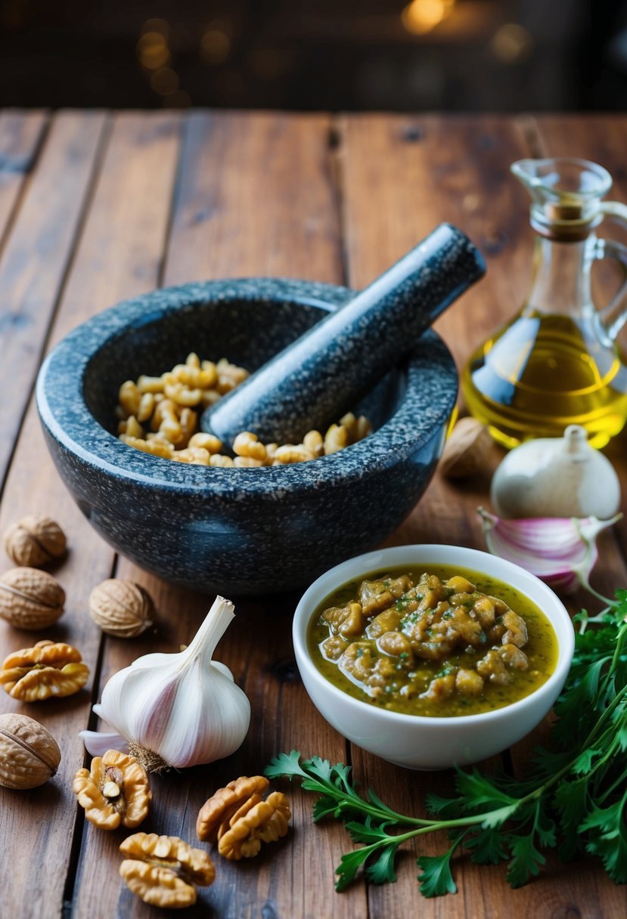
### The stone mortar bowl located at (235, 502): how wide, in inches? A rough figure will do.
7 inches

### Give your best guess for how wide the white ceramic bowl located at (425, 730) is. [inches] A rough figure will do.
4 inches

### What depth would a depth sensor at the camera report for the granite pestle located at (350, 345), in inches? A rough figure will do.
31 inches

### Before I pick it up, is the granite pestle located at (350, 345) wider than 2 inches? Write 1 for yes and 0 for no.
0

